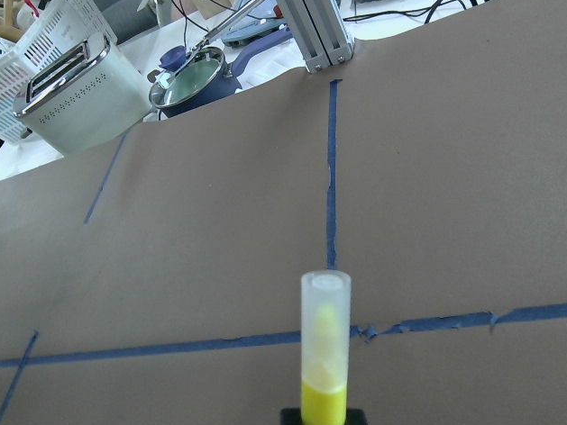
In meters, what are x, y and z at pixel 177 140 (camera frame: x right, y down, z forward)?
(-0.169, -0.115, 0.662)

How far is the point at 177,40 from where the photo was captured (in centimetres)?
116.6

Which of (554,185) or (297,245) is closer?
(554,185)

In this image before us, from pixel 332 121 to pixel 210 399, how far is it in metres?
0.338

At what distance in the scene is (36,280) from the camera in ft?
2.006

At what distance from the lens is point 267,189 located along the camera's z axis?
1.630 ft

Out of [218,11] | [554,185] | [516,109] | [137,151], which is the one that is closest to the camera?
[554,185]

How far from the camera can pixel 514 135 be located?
38.3 cm

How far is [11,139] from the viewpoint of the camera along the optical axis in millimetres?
1136

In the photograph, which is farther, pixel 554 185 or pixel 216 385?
pixel 216 385

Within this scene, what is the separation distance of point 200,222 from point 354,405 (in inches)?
11.40

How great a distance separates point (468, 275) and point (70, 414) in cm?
41.2

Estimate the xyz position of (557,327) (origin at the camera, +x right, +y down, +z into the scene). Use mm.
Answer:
(185, 78, 280)

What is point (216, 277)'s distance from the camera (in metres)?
0.450

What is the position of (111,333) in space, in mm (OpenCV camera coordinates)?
(-195, 138, 475)

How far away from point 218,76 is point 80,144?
14.10 inches

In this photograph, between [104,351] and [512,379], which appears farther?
[104,351]

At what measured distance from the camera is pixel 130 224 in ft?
1.923

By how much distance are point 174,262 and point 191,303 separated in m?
0.071

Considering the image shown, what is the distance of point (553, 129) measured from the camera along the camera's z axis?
368 millimetres

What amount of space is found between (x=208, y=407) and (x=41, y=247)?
0.452m

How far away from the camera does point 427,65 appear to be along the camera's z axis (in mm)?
494

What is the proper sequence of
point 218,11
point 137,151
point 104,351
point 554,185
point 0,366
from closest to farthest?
point 554,185 < point 104,351 < point 0,366 < point 137,151 < point 218,11
